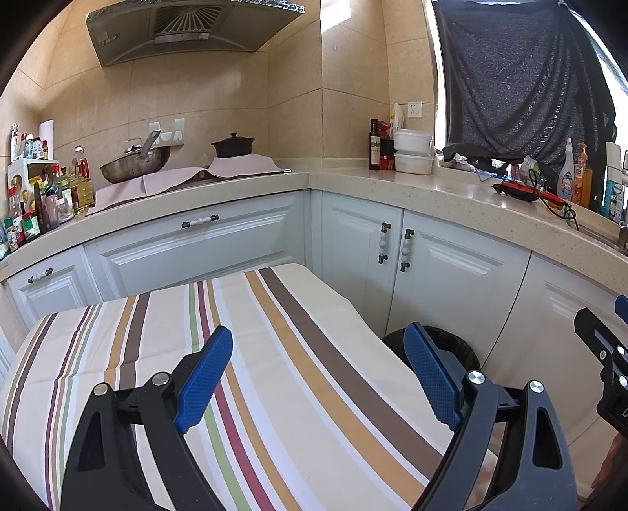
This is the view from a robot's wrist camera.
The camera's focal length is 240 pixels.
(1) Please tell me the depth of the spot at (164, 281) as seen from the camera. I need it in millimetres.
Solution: 643 mm from the camera.
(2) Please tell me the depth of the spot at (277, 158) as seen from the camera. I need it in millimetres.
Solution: 1203 mm from the camera.
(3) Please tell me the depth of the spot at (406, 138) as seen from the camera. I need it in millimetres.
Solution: 855 mm from the camera.
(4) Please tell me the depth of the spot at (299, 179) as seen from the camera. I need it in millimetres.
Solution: 802 mm from the camera.
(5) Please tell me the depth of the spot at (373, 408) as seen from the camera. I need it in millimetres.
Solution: 224 mm from the camera.
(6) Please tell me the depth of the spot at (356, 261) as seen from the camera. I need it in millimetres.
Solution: 783 mm from the camera.
